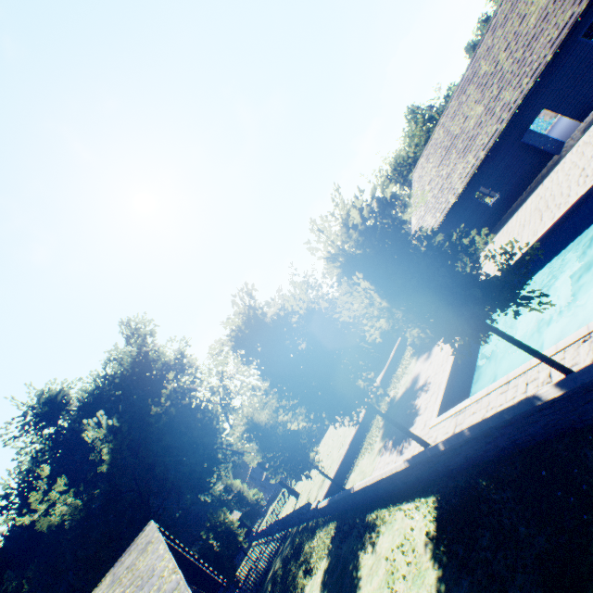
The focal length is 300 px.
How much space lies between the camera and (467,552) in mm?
6148

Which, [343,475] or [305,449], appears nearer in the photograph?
[305,449]

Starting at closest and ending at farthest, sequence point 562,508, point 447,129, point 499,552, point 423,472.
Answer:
point 562,508
point 499,552
point 423,472
point 447,129

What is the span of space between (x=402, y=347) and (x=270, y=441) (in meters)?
14.9

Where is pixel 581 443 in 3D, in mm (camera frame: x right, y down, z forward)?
(5019, 2587, 5223)

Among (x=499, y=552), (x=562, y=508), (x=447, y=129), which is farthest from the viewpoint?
(x=447, y=129)

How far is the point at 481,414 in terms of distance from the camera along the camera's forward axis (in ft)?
28.6

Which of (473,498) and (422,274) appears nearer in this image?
(422,274)

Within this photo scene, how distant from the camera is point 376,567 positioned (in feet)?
29.9

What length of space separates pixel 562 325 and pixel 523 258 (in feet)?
28.7

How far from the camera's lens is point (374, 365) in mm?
38594

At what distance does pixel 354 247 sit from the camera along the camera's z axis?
6.82 metres

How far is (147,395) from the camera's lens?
123 ft

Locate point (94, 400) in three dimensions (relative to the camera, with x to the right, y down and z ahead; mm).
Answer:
(-25467, 13173, 37469)

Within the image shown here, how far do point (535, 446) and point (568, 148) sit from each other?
18.4 meters

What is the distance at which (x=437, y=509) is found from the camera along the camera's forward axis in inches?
314

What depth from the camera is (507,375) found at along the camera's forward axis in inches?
337

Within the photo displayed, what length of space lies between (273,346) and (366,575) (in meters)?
7.82

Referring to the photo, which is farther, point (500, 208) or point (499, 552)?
point (500, 208)

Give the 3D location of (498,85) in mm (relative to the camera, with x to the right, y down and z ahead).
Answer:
(13027, -13563, 19078)

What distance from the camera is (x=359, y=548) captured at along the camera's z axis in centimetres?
1098

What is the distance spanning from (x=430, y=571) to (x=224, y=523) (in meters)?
42.1

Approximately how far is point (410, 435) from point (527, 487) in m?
4.72
